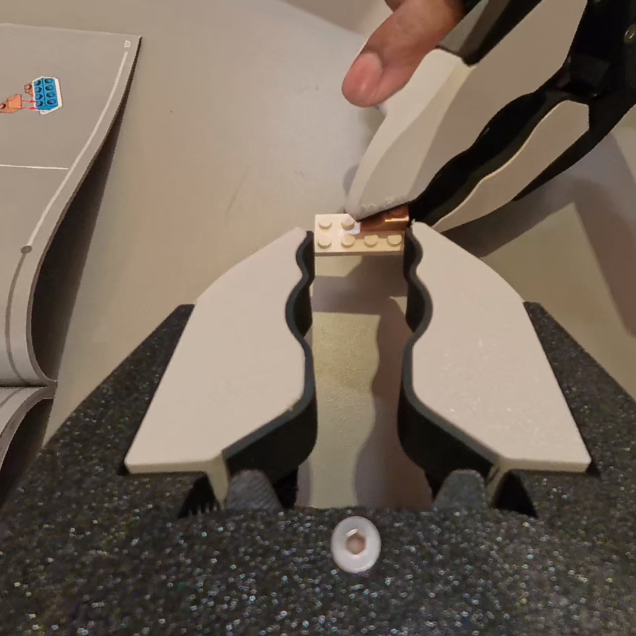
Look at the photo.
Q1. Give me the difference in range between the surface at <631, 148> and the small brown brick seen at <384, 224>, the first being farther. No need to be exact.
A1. 7 cm.

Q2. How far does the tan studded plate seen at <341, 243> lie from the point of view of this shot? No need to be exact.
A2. 14 cm.

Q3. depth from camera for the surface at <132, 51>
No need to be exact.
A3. 21 cm.

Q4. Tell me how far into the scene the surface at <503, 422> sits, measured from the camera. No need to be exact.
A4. 7 cm.

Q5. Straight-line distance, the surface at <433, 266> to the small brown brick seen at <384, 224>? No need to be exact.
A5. 4 cm.

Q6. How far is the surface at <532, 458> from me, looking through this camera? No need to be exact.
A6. 6 cm.

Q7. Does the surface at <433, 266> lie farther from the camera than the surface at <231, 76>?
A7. No.

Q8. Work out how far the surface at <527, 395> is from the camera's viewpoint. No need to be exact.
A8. 7 cm.

